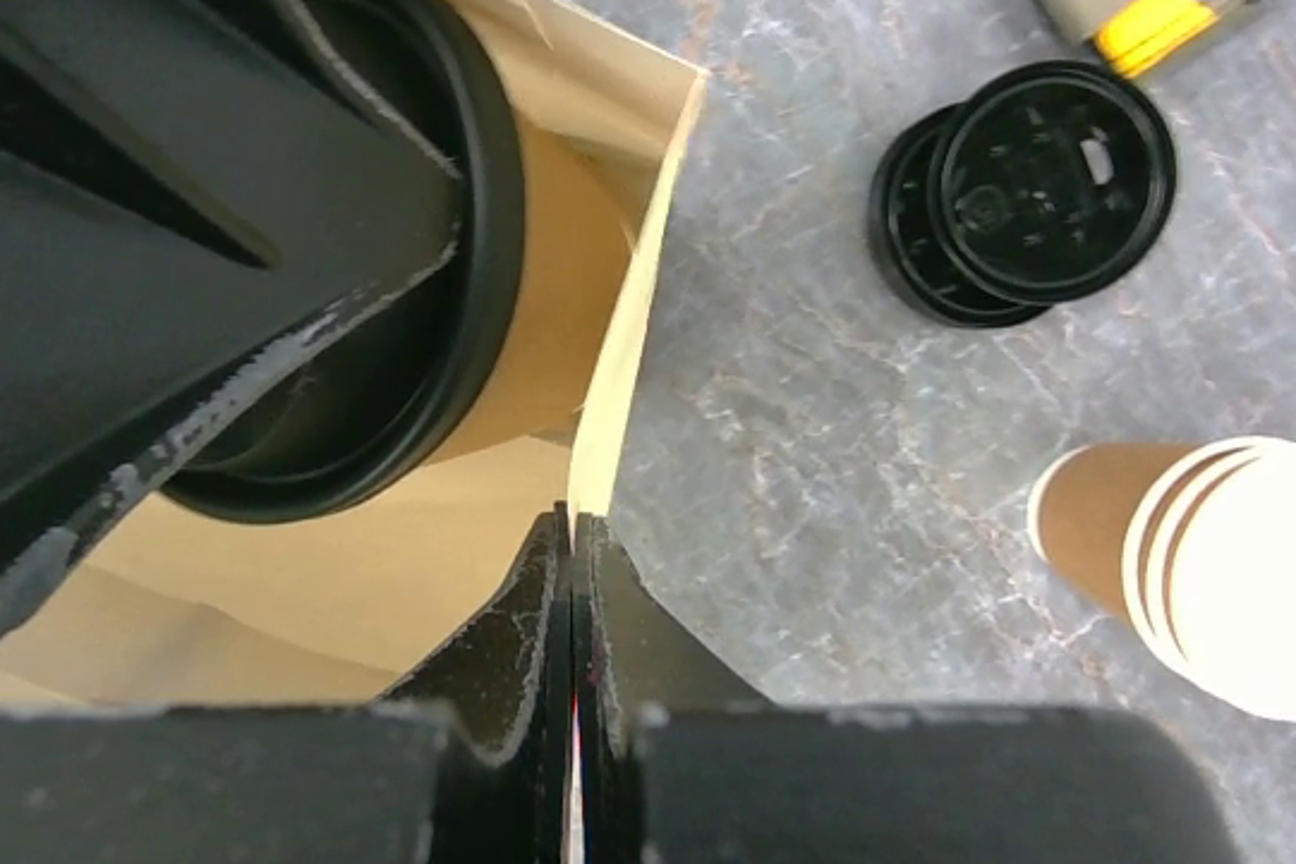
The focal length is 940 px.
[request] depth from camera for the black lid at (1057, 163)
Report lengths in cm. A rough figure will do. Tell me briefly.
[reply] Measured from the camera, the black lid at (1057, 163) is 36 cm away.
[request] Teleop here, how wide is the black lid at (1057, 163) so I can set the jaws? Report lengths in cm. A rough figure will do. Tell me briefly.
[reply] The real width of the black lid at (1057, 163) is roughly 9 cm.
